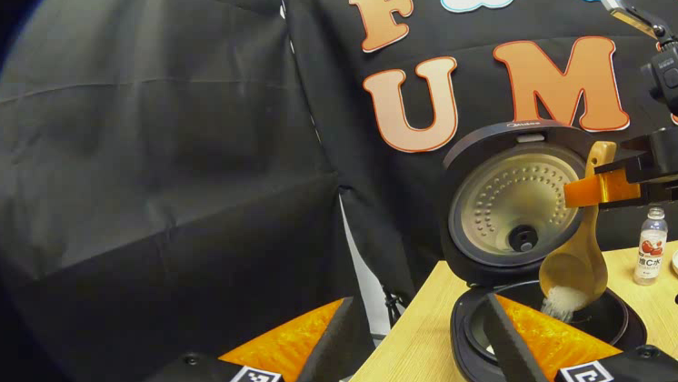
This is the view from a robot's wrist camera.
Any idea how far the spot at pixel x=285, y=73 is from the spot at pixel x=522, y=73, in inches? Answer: 31 in
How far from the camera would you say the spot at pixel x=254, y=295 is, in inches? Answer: 30 in
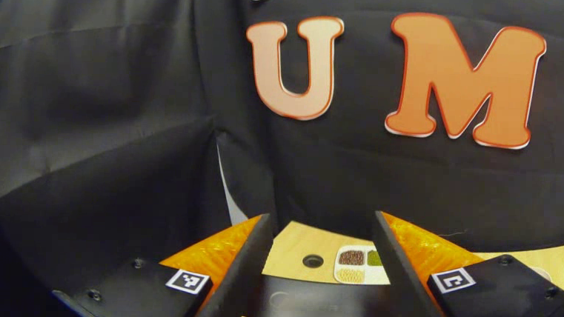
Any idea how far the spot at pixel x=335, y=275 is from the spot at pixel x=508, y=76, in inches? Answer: 26 in
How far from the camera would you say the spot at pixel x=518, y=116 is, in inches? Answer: 12 in
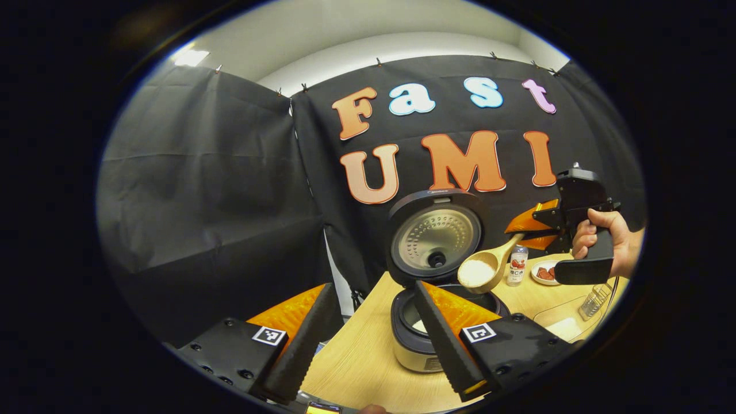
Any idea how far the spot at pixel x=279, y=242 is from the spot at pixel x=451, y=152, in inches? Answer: 35 in
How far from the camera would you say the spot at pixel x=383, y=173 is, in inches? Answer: 34 in
